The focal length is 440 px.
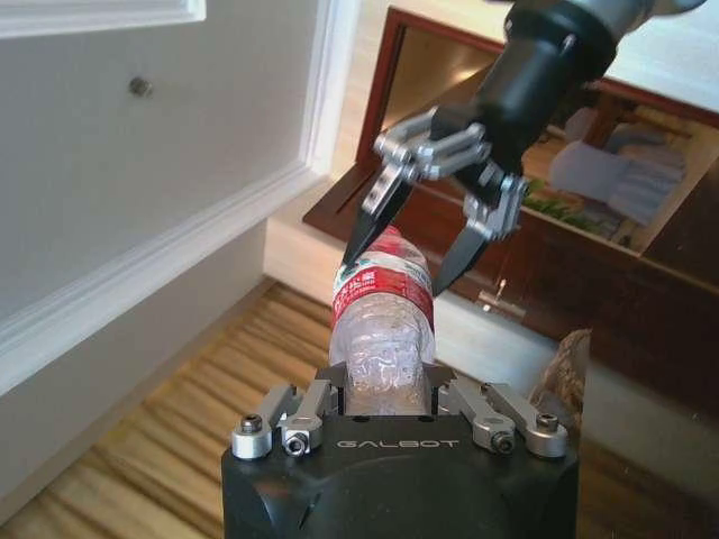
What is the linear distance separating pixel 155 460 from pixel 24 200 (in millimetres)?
1164

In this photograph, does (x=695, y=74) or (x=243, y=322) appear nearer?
(x=695, y=74)

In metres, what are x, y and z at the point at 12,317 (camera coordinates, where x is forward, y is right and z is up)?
(1.337, -1.064, -0.132)

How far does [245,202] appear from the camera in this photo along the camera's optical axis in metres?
2.094

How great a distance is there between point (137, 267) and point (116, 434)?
778mm

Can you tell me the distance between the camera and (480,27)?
169.9 cm

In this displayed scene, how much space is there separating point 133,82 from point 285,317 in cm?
148.0

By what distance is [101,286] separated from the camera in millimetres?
1544

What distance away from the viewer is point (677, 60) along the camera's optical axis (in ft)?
4.792

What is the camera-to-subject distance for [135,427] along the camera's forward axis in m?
1.930

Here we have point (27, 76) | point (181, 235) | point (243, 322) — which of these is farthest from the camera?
point (243, 322)

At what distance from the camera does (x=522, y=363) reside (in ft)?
6.632

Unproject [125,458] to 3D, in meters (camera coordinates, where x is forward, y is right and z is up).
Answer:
(1.813, -0.978, -0.765)

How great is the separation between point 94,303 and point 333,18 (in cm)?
151.4

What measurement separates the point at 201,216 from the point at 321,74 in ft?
2.862

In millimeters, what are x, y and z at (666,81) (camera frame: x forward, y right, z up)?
(1498, 1039, 657)

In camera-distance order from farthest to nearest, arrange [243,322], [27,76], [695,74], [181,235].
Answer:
[243,322]
[181,235]
[695,74]
[27,76]

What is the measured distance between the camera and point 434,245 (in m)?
2.240

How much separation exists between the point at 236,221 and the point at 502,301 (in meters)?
1.254

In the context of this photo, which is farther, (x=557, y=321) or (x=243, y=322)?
(x=243, y=322)

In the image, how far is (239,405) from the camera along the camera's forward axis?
2.124 m

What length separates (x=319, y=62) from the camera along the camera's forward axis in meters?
2.046

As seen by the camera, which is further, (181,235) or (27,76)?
(181,235)
